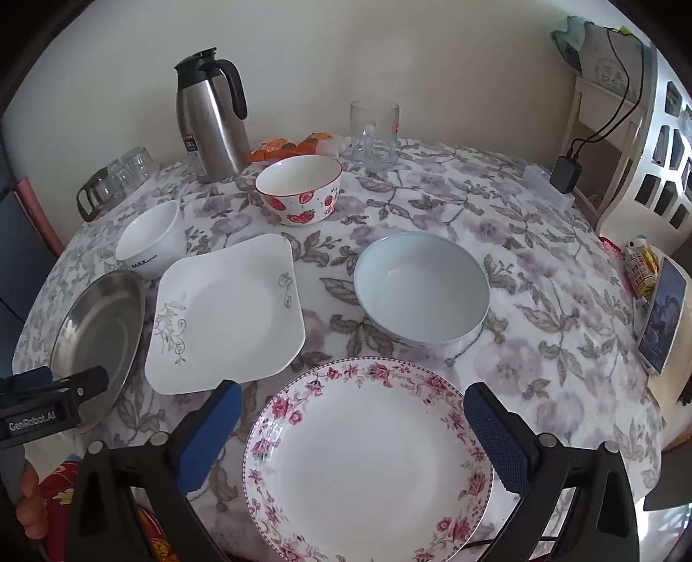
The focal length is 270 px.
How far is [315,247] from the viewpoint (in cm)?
30.8

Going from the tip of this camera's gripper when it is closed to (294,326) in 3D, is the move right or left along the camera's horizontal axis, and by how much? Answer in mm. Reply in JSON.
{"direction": "left", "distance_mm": 49}

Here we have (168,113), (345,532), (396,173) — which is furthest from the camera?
(168,113)

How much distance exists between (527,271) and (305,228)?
289 mm

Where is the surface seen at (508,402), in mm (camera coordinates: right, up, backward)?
(140, -87, -195)

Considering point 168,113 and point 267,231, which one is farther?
point 168,113

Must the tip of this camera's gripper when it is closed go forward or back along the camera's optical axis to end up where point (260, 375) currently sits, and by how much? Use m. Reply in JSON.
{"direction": "forward", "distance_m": 0.065}

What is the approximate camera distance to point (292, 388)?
7.47 inches

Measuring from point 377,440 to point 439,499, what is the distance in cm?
7.3

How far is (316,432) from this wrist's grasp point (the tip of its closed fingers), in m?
0.094

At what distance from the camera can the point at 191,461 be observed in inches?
2.36

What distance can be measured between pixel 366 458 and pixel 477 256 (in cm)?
25.0

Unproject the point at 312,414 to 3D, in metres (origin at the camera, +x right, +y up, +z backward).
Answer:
(-0.030, -0.087, -0.198)

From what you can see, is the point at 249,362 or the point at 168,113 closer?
the point at 249,362

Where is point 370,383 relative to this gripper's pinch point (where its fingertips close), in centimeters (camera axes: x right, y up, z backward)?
(1.5, -2.7, -7.7)

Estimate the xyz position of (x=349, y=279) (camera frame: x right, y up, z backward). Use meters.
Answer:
(-0.001, 0.026, -0.278)

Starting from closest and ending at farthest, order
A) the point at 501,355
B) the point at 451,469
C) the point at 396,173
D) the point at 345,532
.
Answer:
1. the point at 345,532
2. the point at 451,469
3. the point at 501,355
4. the point at 396,173

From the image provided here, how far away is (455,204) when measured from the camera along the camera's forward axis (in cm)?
33.9

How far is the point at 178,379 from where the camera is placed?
0.664 ft

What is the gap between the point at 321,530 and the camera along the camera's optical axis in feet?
0.481

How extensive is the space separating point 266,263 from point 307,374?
142mm

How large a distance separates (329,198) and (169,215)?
0.801 feet

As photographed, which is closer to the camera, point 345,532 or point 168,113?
point 345,532

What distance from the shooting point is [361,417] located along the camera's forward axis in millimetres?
200

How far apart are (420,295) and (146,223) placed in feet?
1.315

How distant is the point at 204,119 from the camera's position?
335 millimetres

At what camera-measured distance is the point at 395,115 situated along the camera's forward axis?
34.1cm
